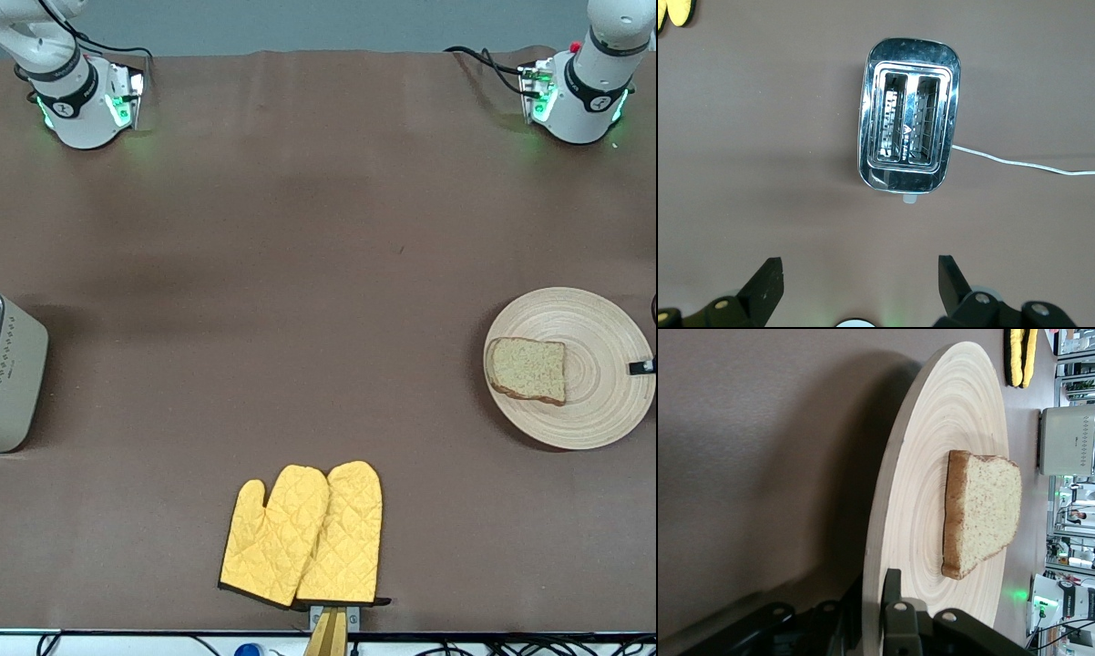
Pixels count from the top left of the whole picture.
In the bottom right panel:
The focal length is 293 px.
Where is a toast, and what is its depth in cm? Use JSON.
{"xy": [984, 510], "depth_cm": 28.7}
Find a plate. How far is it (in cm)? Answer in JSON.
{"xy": [953, 408], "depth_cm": 23.8}
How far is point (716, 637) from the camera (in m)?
0.100
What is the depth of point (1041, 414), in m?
1.056
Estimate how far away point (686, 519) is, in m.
0.103
